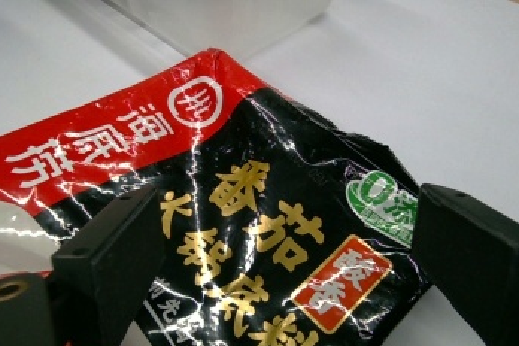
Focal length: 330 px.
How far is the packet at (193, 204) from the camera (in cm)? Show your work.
Actual size ~ 14.4 cm
Endpoints: (30, 127), (409, 307)
Size in the image = sqrt((409 - 30)**2 + (307 - 127)**2) = 420 px
Depth = focal length * actual size / size in the image = 330 * 14.4 / 420 = 11.3 cm
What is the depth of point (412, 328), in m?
0.121
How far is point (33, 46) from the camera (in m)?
0.204
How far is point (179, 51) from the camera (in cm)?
21.1
